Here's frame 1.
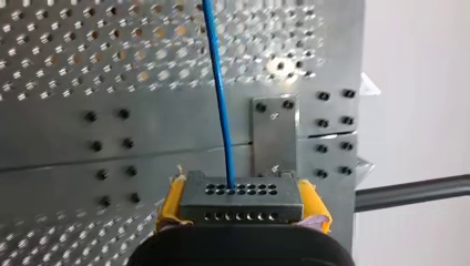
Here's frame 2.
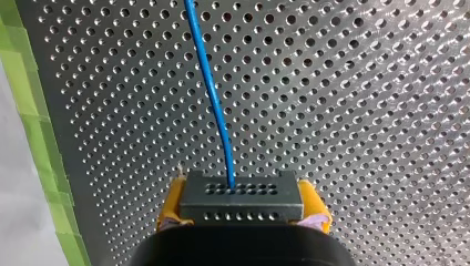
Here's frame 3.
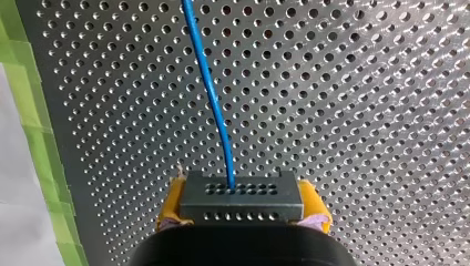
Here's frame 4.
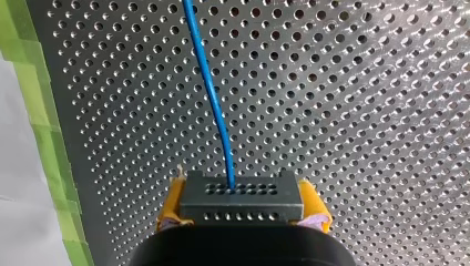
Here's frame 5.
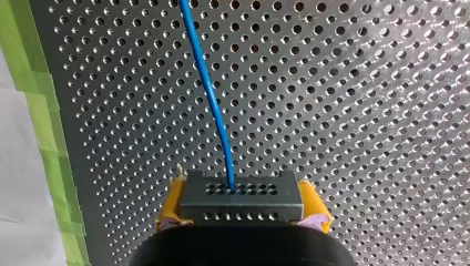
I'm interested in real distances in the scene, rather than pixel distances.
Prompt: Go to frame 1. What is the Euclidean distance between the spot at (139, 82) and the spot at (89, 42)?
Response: around 5.7 centimeters

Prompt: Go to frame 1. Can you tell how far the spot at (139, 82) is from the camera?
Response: around 32.8 centimeters

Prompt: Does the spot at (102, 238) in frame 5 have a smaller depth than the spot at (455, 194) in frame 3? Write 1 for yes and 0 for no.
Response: 0

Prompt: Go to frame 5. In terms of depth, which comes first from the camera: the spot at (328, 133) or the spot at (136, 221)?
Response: the spot at (328, 133)

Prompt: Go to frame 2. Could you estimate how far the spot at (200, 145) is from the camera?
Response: around 40.6 centimeters

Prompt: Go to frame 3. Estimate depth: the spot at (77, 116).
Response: around 40.1 centimeters

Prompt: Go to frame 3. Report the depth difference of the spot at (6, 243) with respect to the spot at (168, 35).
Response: around 24.0 centimeters

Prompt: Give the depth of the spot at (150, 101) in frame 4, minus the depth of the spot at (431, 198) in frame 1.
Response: -7.9 centimeters

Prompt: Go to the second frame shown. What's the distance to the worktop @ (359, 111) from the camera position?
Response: around 35.2 centimeters

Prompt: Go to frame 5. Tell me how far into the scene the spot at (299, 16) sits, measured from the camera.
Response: around 31.4 centimeters

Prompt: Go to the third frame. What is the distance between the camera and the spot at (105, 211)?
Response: around 48.7 centimeters

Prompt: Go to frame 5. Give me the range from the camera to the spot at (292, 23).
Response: around 31.9 centimeters

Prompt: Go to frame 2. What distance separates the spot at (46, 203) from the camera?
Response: around 50.3 centimeters

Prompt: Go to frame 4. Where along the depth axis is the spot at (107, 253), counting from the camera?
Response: around 54.9 centimeters

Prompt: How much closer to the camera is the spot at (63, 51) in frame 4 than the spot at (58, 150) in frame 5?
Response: 7.4 centimeters

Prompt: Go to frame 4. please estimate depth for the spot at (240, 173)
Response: around 42.3 centimeters

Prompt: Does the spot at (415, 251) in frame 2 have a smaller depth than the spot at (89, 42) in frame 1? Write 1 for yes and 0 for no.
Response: 0

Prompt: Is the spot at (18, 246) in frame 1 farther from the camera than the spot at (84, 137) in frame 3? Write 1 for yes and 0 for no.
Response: 0

